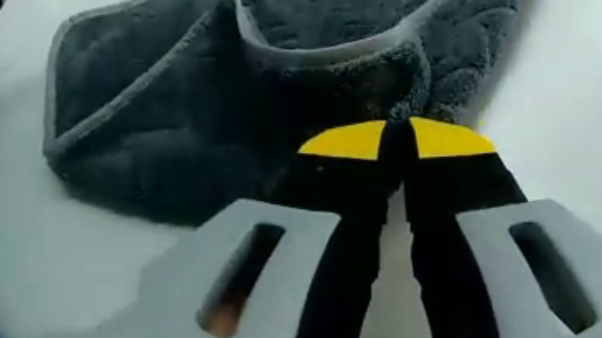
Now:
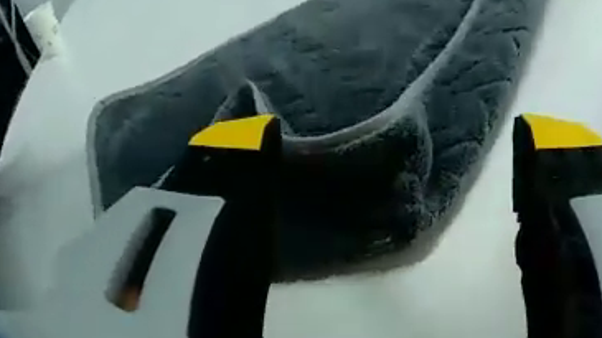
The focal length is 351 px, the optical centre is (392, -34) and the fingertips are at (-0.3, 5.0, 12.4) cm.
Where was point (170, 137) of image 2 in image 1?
[139, 59]
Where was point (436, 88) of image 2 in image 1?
[435, 22]
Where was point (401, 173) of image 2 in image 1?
[399, 103]
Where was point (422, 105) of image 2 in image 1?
[419, 39]
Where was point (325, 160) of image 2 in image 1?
[315, 79]
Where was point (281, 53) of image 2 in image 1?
out of view
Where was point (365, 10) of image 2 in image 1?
out of view
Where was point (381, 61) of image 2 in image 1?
out of view
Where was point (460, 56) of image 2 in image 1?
out of view
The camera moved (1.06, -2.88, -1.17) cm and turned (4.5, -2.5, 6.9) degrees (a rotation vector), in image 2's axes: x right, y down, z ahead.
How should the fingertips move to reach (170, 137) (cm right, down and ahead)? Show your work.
In image 1: (139, 59)
Lens distortion: too large to triangulate
Estimated depth ≈ 19.0 cm
Right of the camera ≈ -15.8 cm
Down from the camera ≈ 12.1 cm
From the fingertips = (right, down, depth) − fingertips = (-15.8, 12.1, 19.0) − (-0.3, 5.0, 12.4) = (-15.5, 7.1, 6.6) cm
Would closing now pinch that exact spot? no
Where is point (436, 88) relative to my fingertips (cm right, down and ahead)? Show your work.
In image 1: (435, 22)
Lens distortion: too large to triangulate
Estimated depth ≈ 18.6 cm
Right of the camera ≈ 2.4 cm
Down from the camera ≈ 6.8 cm
From the fingertips = (right, down, depth) − fingertips = (2.4, 6.8, 18.6) − (-0.3, 5.0, 12.4) = (2.7, 1.8, 6.2) cm
Would closing now pinch that exact spot? no
